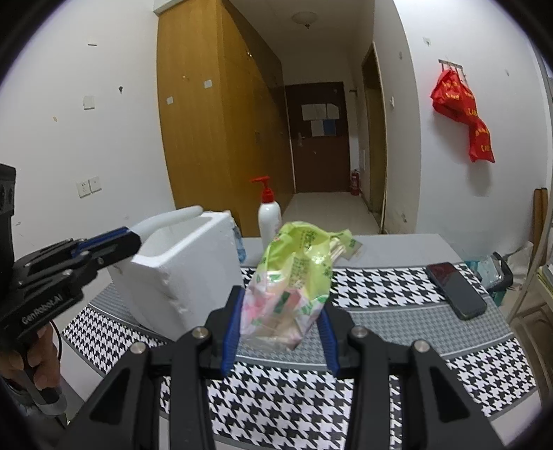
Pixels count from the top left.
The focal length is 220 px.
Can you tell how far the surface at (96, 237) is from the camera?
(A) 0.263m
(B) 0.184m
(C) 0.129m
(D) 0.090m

(C) 0.129m

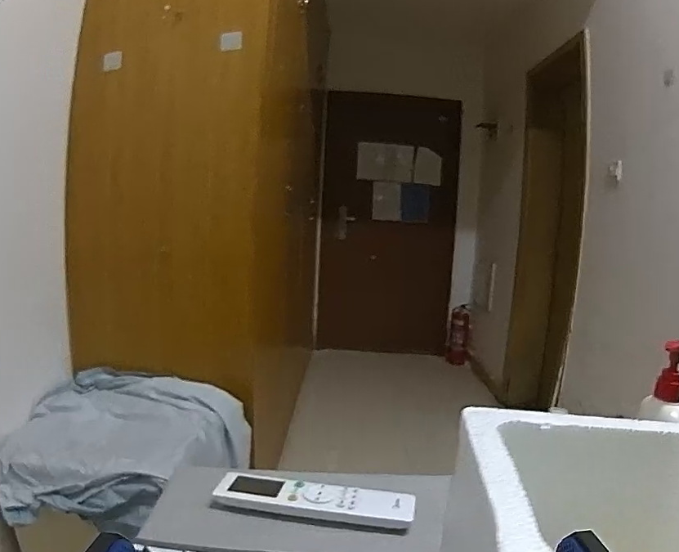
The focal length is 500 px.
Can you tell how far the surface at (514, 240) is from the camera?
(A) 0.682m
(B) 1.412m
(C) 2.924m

(C) 2.924m

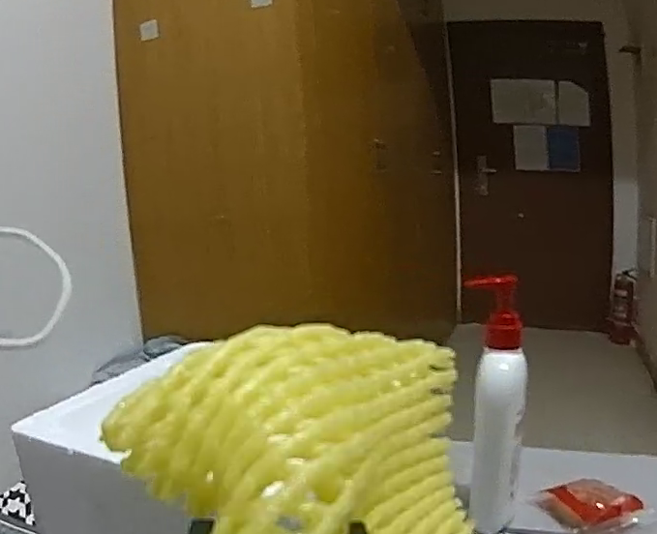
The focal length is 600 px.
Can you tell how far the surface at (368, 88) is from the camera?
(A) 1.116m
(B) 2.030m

(B) 2.030m

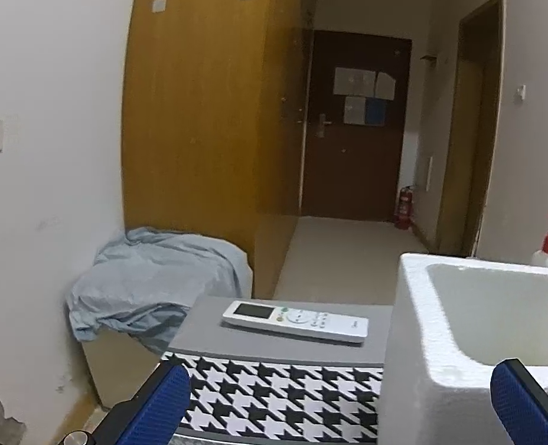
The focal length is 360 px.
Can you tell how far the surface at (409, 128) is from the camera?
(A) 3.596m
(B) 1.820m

(A) 3.596m

